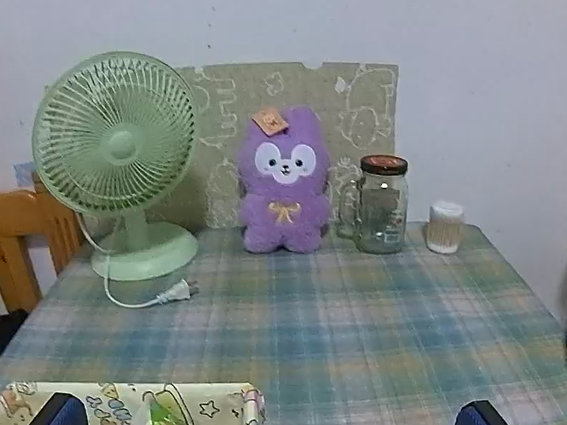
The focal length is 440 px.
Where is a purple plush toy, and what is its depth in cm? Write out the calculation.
Position in the image: (281, 168)
Edges: (242, 180), (326, 179)
Size in the image = √((326 − 242)² + (180 − 179)²) = 84 px
Real size ≈ 12.7 cm
Depth = focal length × real size / size in the image = 440 × 12.7 / 84 = 66.5 cm
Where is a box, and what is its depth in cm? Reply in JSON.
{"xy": [228, 413], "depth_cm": 30.3}
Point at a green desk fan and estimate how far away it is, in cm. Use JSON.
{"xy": [112, 139], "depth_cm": 48.6}
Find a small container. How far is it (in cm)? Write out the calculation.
Position in the image: (372, 214)
Edges: (373, 155), (373, 253)
Size in the image = 253 − 155 = 98 px
Real size ≈ 15.0 cm
Depth = focal length × real size / size in the image = 440 × 15.0 / 98 = 67.3 cm
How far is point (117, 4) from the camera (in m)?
0.587
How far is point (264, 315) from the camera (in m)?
0.541
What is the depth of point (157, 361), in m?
0.471
